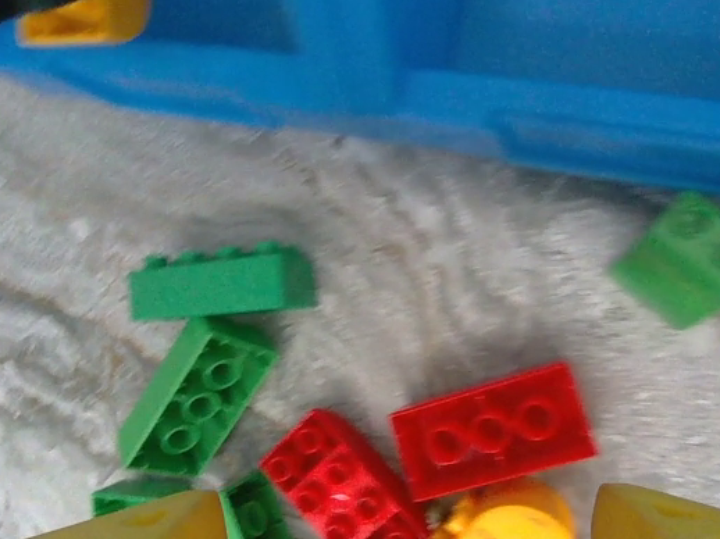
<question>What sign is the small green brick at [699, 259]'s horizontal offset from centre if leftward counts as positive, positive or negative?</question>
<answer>negative</answer>
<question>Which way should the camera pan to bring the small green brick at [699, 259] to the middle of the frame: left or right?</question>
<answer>right</answer>
